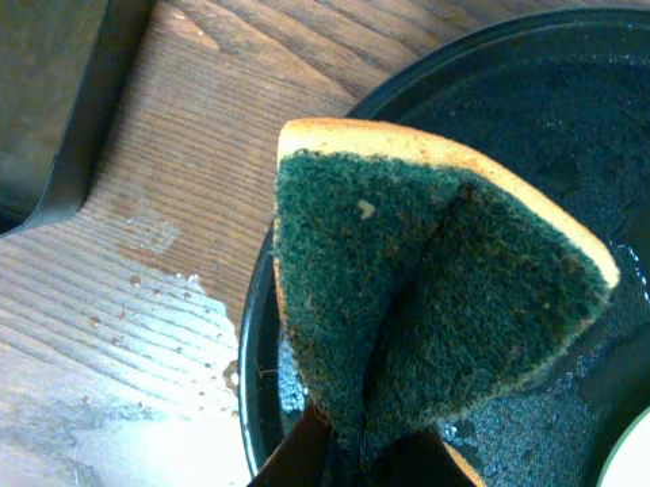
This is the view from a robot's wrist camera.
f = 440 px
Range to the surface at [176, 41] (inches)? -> 9.0
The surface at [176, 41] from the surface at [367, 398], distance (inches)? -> 8.5
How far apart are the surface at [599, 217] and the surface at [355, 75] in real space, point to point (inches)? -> 5.9
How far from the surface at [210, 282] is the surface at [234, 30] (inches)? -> 5.1
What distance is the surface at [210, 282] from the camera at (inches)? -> 9.1
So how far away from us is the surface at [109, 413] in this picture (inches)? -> 9.2
